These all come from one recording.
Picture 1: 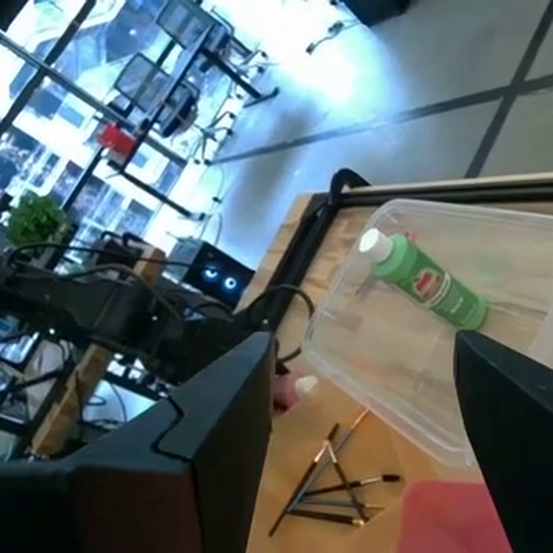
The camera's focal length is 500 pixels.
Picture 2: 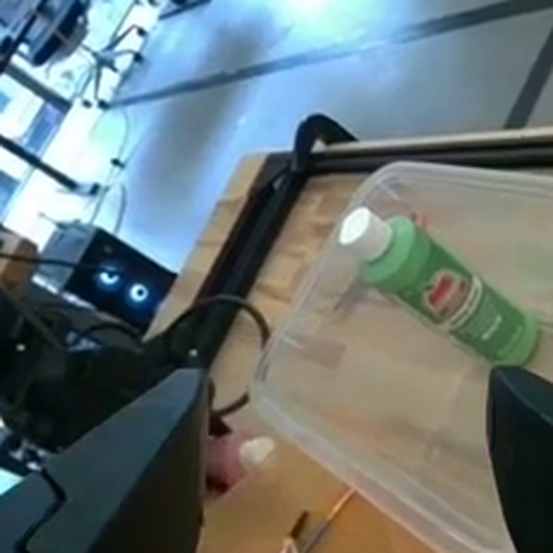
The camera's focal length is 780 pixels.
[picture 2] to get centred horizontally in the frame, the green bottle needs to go left.
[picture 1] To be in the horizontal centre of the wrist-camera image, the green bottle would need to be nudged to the left.
